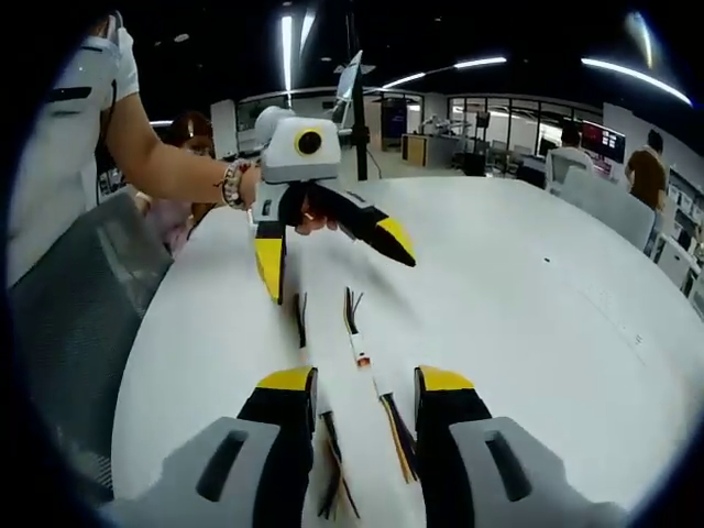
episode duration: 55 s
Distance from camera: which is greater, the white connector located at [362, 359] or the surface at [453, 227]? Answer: The surface at [453, 227] is more distant.
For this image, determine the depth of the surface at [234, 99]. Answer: 473.5 cm.
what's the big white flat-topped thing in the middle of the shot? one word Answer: table
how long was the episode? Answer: The episode lasted 55 s.
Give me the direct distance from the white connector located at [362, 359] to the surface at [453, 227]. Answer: Somewhere around 29.3 cm.
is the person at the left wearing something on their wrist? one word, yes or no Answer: yes
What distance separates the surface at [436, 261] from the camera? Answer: I'd say 29.0 cm.
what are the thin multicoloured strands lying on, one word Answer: table
